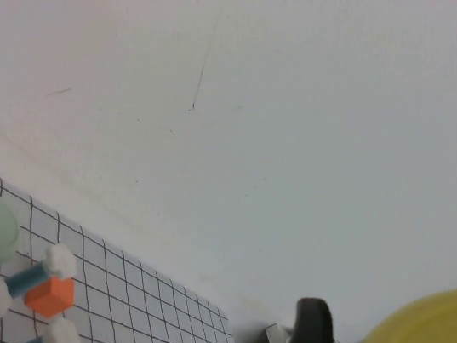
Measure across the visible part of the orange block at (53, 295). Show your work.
Real span ≈ 6.0 cm
Opposite edges: (30, 308), (74, 285)
Span in pixels = √((74 − 30)² + (308 − 285)²) = 50 px
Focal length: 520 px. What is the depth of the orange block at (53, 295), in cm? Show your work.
Depth = focal length × real span / span in pixels = 520 × 6.0 / 50 = 62.4 cm
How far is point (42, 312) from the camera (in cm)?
65.2
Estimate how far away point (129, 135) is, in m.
0.69
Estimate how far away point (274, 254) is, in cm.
100.1
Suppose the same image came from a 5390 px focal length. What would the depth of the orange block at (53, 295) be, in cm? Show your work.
Depth = focal length × real span / span in pixels = 5390 × 6.0 / 50 = 646.8 cm
